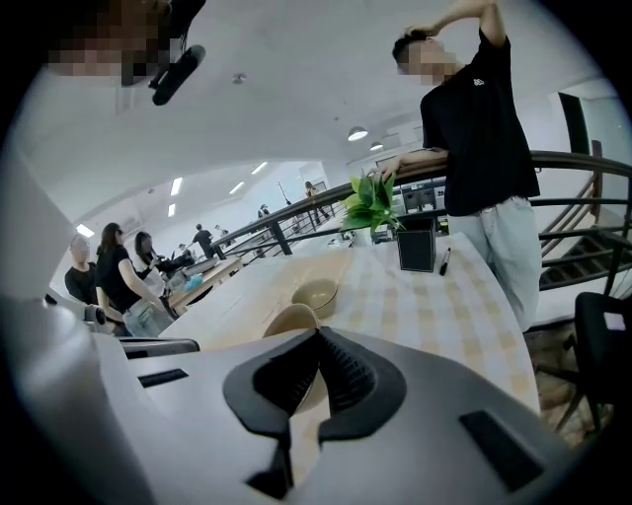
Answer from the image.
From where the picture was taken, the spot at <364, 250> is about 58 centimeters away.
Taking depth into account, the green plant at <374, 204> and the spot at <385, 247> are 31 centimeters apart.
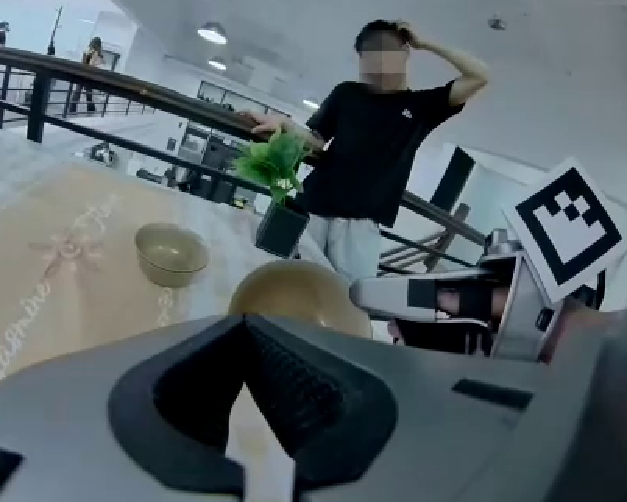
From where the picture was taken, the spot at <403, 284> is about 18 centimeters away.
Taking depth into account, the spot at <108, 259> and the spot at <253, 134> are 64 centimeters apart.
